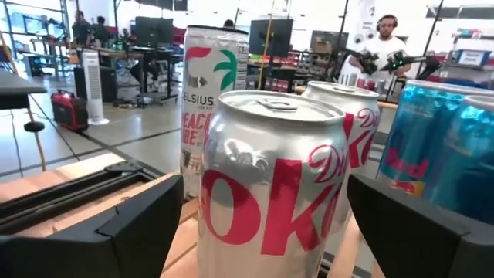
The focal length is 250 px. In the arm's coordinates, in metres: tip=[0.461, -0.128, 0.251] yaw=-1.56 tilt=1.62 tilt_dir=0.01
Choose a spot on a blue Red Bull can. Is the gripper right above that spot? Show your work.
Blue Red Bull can: pixel (431, 100)
Spot straight below the gripper: (269, 183)
Error right in the image ≈ 0.108 m
Error up in the image ≈ 0.062 m
Image right, in the arm's axes = (cos(yaw), sin(yaw)) = (cos(-1.56), sin(-1.56)) = (0.011, -1.000)
Image up, in the arm's axes = (-sin(yaw), cos(yaw)) = (1.000, 0.011)
Move = error right × image right + error up × image up = 0.108 × (0.011, -1.000) + 0.062 × (1.000, 0.011) = (0.063, -0.107) m
Target = tip + move = (0.461, -0.128) + (0.063, -0.107) = (0.524, -0.235) m
Length of the move = √(0.063² + (-0.107)²) = 0.124 m
Lined up (within 0.02 m)? 0.124 ≥ 0.02, so no
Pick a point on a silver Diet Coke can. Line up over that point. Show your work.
Silver Diet Coke can: pixel (356, 100)
Spot straight below the gripper: (269, 183)
Error right in the image ≈ 0.068 m
Error up in the image ≈ 0.080 m
Image right, in the arm's axes = (cos(yaw), sin(yaw)) = (cos(-1.56), sin(-1.56)) = (0.011, -1.000)
Image up, in the arm's axes = (-sin(yaw), cos(yaw)) = (1.000, 0.011)
Move = error right × image right + error up × image up = 0.068 × (0.011, -1.000) + 0.080 × (1.000, 0.011) = (0.081, -0.067) m
Target = tip + move = (0.461, -0.128) + (0.081, -0.067) = (0.542, -0.195) m
Length of the move = √(0.081² + (-0.067)²) = 0.105 m
Lined up before the move (within 0.02 m)? 0.105 ≥ 0.02, so no
